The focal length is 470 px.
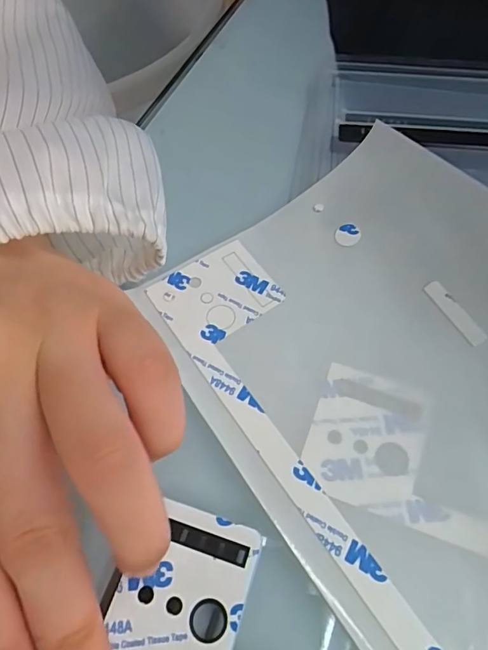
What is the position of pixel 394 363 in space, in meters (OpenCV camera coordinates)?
(0.053, 0.014, 0.166)

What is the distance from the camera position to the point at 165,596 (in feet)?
0.442

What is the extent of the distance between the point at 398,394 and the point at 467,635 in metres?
0.070

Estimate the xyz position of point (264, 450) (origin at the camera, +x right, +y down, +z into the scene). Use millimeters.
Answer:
(7, 41, 154)

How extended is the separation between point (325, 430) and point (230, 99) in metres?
0.360

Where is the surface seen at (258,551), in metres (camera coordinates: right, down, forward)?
(0.004, 0.068, 0.140)

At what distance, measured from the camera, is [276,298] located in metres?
0.183

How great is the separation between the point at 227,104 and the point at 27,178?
33.0 cm

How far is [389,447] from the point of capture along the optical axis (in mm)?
154

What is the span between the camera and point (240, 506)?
0.479 ft

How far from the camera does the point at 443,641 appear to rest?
128 mm

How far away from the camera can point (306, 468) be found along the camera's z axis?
0.495ft

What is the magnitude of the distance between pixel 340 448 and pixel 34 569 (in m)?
0.093

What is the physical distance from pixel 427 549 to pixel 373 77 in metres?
0.224

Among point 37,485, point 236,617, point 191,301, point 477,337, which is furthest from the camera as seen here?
point 191,301

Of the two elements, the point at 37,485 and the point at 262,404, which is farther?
the point at 262,404

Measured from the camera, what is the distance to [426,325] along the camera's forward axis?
0.555 feet

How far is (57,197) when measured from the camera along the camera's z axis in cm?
14.6

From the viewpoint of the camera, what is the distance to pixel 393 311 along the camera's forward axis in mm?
173

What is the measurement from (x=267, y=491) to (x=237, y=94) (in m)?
0.372

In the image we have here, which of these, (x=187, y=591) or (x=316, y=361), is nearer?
(x=187, y=591)

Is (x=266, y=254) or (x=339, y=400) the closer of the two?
(x=339, y=400)

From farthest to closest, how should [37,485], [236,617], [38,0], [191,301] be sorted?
[38,0] > [191,301] > [236,617] > [37,485]
